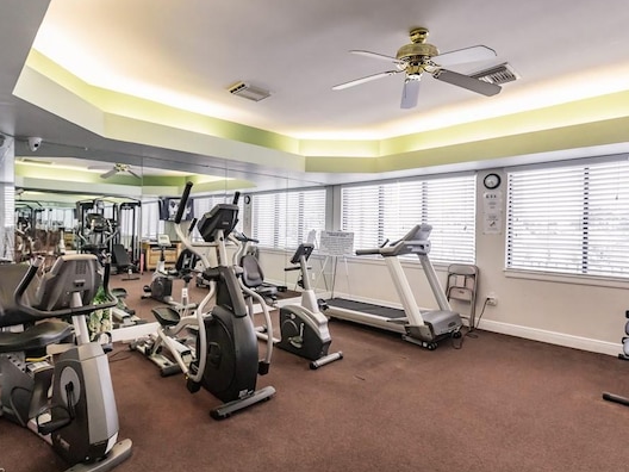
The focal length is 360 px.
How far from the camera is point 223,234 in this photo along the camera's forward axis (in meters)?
2.95

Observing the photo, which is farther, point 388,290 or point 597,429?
point 388,290

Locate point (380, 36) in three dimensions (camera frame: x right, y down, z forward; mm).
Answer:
(481, -1460, 2607)

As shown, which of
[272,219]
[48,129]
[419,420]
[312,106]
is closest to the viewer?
[419,420]

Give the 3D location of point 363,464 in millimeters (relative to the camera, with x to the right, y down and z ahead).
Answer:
(291, 1353, 2121)

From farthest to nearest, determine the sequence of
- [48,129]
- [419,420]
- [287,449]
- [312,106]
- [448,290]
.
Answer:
1. [448,290]
2. [312,106]
3. [48,129]
4. [419,420]
5. [287,449]

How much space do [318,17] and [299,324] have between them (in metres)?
2.86

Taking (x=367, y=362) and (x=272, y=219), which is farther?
(x=272, y=219)

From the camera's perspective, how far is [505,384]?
3.31m

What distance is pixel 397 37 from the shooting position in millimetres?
2618

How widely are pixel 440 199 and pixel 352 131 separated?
1.79 meters

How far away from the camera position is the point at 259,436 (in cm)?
234

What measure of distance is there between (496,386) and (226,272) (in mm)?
2600

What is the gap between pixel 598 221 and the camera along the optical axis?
431 centimetres

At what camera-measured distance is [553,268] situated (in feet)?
15.3

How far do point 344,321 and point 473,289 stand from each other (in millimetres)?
1908

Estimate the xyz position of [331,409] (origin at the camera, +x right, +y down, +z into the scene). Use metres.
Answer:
(0.13, 1.33, 2.74)

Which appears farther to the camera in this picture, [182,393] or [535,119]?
[535,119]

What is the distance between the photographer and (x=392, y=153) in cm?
564

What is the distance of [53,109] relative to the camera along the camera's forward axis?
9.17ft

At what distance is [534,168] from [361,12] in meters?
3.61

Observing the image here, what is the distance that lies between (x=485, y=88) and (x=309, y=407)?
275 cm

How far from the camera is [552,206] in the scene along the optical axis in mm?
4655
